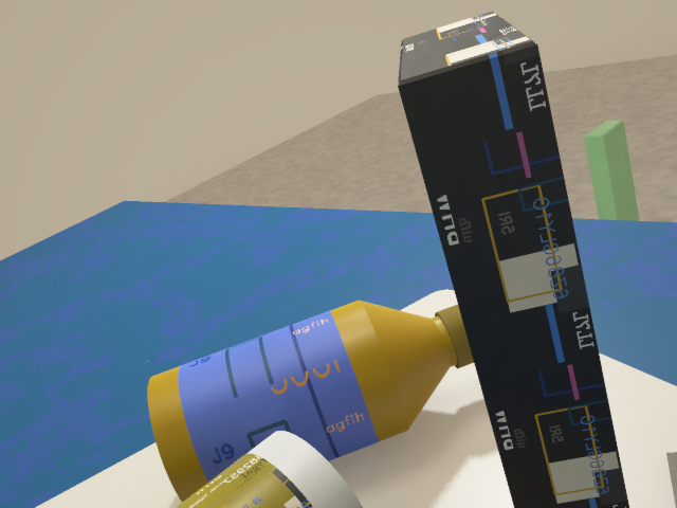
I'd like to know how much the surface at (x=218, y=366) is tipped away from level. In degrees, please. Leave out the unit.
10
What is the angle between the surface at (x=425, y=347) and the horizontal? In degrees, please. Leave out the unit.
65
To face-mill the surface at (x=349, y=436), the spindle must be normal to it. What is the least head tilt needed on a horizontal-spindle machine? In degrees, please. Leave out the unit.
18
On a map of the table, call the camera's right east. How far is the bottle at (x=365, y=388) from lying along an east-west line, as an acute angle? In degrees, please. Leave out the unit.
11
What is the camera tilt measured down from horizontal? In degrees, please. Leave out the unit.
21
